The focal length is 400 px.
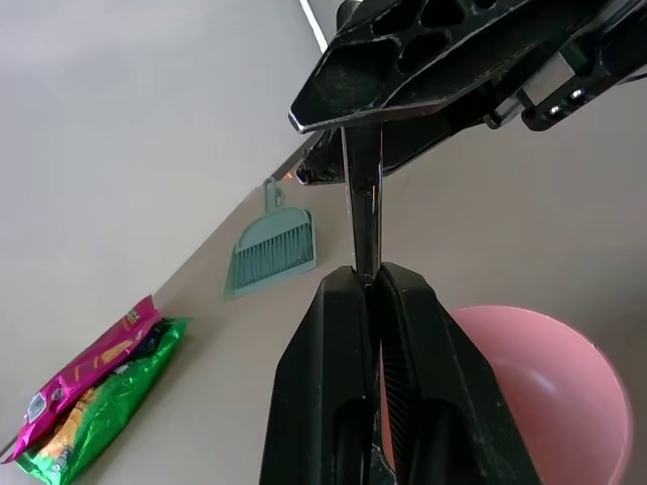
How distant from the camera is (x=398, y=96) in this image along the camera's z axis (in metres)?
0.070

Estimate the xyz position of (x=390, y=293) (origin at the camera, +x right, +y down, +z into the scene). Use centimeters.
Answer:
(1.3, 0.9, 7.7)

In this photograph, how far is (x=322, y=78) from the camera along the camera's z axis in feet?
0.233

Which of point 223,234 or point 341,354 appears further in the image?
point 223,234

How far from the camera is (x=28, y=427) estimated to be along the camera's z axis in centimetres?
44.0

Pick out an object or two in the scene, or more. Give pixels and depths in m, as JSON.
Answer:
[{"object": "teal dustpan scoop", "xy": [270, 248], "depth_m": 0.559}, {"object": "spoon", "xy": [364, 207], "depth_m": 0.082}]

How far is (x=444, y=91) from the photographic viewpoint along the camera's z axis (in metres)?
0.070

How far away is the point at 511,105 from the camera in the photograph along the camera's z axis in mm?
119

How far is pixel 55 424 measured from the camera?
43.9cm

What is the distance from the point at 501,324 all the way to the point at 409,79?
211mm

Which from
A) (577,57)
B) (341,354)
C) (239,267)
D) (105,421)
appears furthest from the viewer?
(239,267)

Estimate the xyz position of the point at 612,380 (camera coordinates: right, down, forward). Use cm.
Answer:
(13.3, 6.2, 18.1)

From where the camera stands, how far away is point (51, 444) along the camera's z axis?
0.416 metres

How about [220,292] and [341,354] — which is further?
[220,292]

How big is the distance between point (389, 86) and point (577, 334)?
194 millimetres

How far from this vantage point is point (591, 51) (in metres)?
0.085

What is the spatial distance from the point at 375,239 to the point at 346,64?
36 mm

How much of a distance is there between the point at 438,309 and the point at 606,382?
6.62 inches
